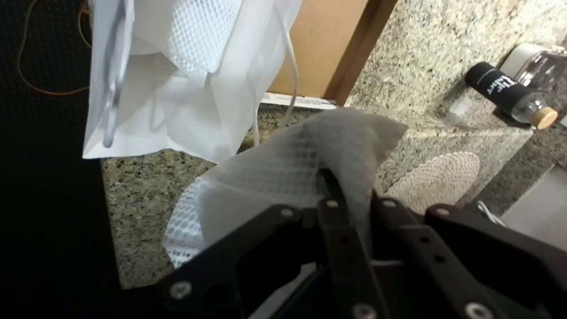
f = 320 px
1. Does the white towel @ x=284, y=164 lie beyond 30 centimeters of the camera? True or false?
false
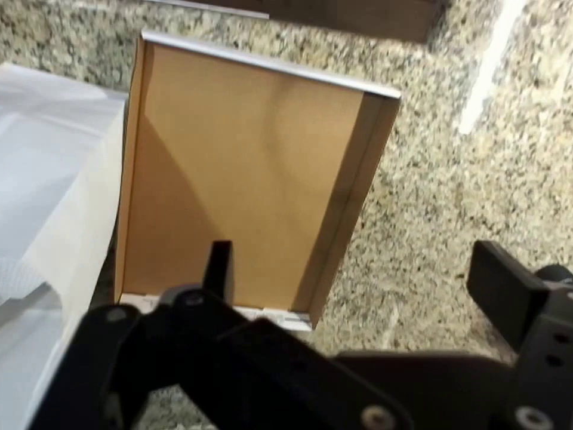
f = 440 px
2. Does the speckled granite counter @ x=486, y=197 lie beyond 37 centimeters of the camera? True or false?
true
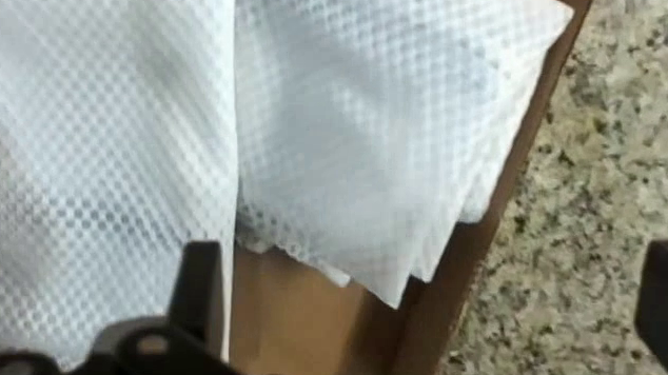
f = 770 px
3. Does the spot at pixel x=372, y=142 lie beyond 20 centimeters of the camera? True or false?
true
